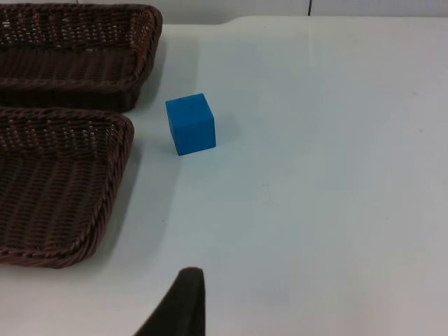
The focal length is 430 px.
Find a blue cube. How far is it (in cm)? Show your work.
Location: (190, 124)
Edge pixels: (186, 97), (198, 151)
Size in pixels = sqrt((198 - 186)^2 + (151 - 97)^2) = 55 px
Real size: about 6.8 cm
Depth = focal length * real size / size in pixels = 430 * 6.8 / 55 = 53.2 cm
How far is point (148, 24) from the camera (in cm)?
60.0
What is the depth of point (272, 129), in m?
0.55
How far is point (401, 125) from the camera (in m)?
0.54
